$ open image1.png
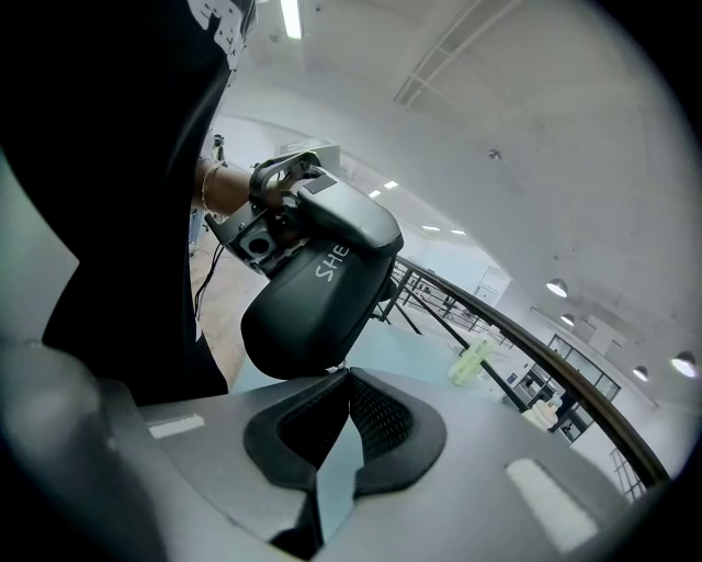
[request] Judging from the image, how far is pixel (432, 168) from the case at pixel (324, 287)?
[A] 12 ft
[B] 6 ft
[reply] A
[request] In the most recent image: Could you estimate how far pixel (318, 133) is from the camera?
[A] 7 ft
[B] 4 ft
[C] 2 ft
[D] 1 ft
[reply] A
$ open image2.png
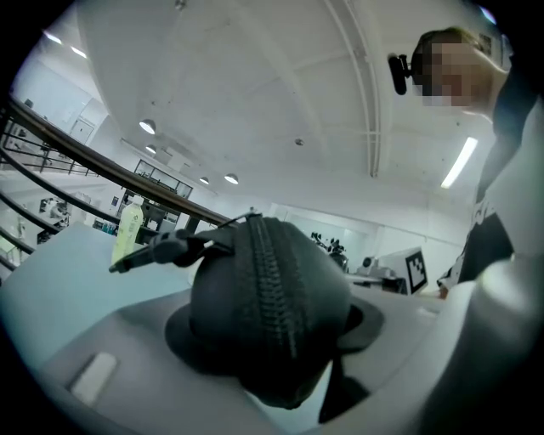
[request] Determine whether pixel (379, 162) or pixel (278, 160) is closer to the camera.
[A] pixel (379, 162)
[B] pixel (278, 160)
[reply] A
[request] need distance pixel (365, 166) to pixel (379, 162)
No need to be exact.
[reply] 2 ft
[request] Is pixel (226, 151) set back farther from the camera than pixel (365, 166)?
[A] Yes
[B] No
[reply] A
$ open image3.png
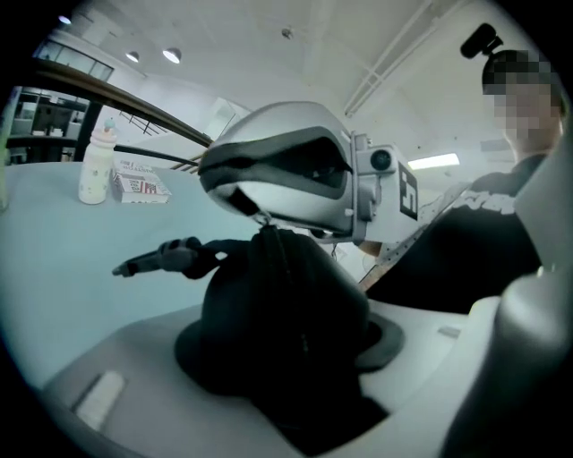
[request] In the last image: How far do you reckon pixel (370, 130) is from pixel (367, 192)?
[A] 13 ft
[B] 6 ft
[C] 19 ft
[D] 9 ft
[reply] A
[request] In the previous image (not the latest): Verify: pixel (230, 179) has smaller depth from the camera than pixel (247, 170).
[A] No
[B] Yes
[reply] B
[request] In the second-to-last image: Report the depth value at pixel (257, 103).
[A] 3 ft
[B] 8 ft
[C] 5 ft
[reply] B
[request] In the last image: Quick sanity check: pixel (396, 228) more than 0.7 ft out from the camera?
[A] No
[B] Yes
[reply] A
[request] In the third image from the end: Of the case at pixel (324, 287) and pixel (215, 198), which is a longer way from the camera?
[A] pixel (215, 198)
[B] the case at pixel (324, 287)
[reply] A
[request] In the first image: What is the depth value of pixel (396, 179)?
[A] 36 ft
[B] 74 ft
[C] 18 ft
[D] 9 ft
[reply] D
